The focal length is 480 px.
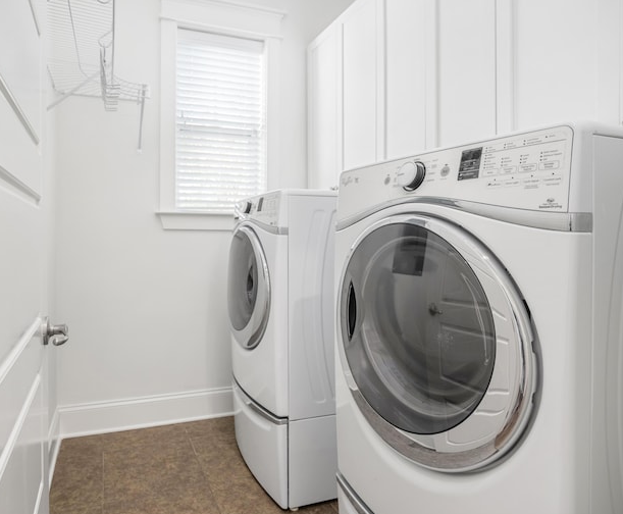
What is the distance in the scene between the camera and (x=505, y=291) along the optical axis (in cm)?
81

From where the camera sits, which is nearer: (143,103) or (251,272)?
(251,272)

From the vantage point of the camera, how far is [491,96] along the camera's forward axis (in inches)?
60.7

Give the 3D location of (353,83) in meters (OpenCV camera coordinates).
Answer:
(0.21, -0.87, 2.38)

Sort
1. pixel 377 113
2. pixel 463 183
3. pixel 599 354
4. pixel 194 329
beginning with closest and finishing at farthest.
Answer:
pixel 599 354 → pixel 463 183 → pixel 377 113 → pixel 194 329

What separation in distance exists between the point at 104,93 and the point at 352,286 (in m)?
1.56

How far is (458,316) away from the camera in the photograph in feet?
3.01

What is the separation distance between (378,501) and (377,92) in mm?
1689

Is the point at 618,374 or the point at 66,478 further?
the point at 66,478

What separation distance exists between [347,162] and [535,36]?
119 cm

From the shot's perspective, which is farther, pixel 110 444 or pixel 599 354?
pixel 110 444

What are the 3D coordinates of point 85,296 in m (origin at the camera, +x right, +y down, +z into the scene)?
(-1.17, 0.20, 2.47)

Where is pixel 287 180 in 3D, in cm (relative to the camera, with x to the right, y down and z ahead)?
(-15, -47, 291)

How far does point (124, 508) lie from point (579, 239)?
178 centimetres

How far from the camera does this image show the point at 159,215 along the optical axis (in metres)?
2.59

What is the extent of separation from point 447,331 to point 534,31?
39.1 inches

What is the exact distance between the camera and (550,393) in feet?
2.51

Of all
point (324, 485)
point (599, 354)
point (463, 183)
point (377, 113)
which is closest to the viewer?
point (599, 354)

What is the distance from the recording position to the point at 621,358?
818 mm

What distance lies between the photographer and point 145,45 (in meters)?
2.57

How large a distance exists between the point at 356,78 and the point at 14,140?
6.23ft

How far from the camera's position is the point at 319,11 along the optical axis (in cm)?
295

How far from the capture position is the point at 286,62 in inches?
114
